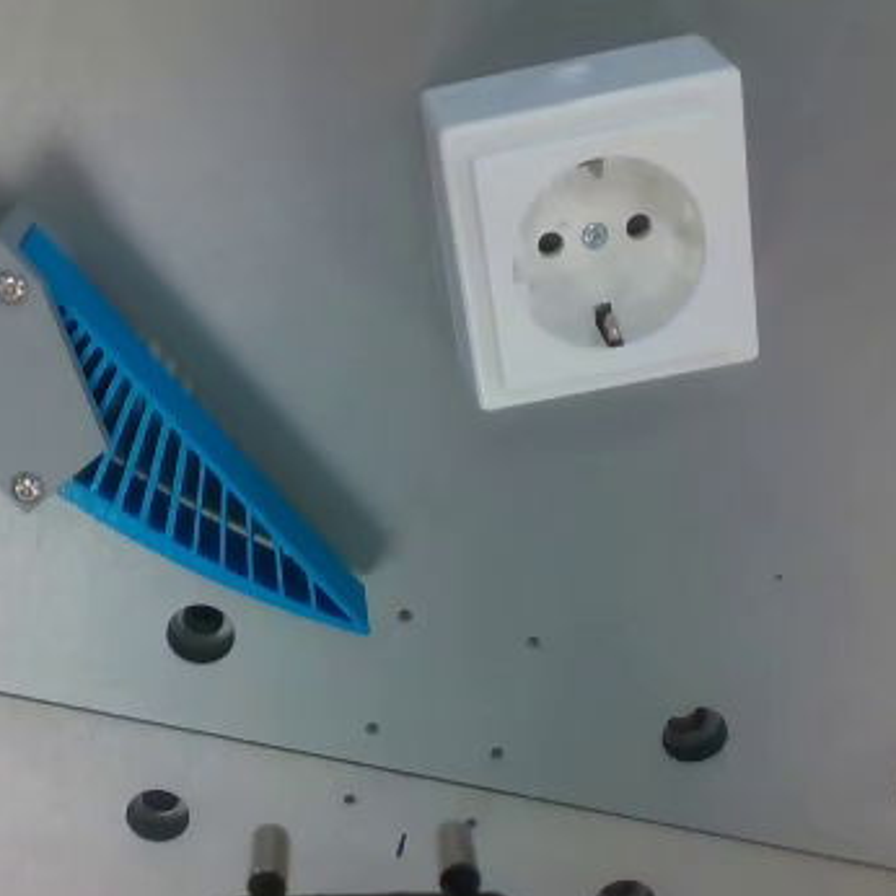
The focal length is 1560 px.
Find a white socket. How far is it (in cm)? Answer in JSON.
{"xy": [589, 174], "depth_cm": 33.3}
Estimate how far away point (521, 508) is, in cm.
40.8
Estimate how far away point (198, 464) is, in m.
0.383
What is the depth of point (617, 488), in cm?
40.6
